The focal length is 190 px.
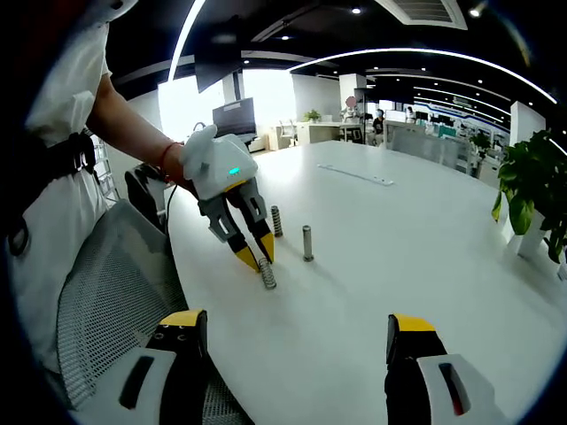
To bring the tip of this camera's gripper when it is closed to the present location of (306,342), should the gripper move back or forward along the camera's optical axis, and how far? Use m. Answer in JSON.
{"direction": "forward", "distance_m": 0.052}

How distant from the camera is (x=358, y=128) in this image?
147.93 inches

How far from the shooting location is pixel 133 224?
295 millimetres

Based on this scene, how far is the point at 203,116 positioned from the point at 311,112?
258.0cm

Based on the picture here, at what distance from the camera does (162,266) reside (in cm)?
30.2

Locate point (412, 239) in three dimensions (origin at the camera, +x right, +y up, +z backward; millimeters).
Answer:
(224, -25, -298)

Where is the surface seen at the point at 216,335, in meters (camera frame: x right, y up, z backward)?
(-0.091, -0.131, -0.187)

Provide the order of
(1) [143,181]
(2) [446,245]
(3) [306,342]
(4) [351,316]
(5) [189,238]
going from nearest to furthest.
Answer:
(3) [306,342] < (4) [351,316] < (2) [446,245] < (5) [189,238] < (1) [143,181]

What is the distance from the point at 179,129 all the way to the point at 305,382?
14.953 feet

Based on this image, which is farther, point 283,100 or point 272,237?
point 283,100

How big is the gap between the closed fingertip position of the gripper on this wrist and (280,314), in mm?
99

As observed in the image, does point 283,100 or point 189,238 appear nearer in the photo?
point 189,238

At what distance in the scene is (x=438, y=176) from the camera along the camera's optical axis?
0.586 m

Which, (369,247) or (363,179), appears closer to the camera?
(369,247)

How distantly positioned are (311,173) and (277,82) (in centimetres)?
504.1

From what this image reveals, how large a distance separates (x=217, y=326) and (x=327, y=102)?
6438mm

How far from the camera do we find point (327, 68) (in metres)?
4.224

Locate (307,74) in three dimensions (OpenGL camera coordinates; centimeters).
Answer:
(50.7, 479.1, -450.4)

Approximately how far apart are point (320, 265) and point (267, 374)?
17.2cm

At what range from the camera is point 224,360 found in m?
0.159

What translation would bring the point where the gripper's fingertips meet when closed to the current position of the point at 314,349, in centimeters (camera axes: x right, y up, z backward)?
(2.0, -7.0, -4.4)

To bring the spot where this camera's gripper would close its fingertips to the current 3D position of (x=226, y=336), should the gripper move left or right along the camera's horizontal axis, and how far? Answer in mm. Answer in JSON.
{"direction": "left", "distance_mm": 82}

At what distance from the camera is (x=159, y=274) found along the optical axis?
0.899 ft

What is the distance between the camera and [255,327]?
0.197 metres

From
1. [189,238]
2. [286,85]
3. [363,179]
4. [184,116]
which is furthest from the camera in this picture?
[286,85]

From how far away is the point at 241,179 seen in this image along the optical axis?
0.188 meters

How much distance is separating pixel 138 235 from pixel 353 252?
0.421 metres
